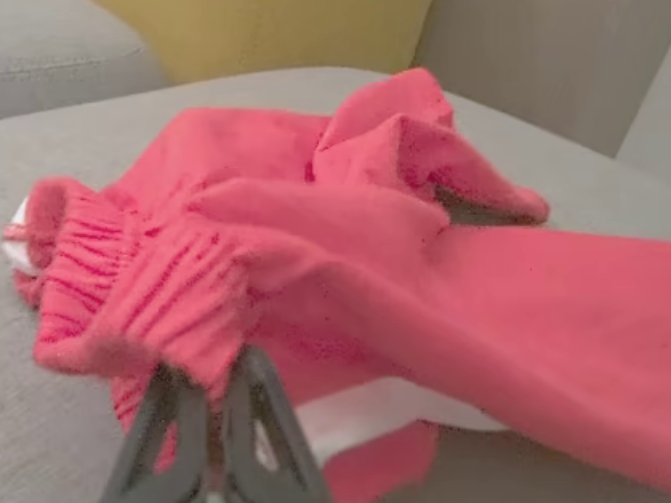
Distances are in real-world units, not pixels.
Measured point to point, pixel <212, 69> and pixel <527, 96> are 358 mm apart.
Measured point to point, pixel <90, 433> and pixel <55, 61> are 435 mm apart.
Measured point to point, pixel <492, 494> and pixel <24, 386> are 135 mm apart.
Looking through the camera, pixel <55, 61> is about 564 mm away.
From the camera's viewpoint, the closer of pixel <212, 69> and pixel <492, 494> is pixel <492, 494>.
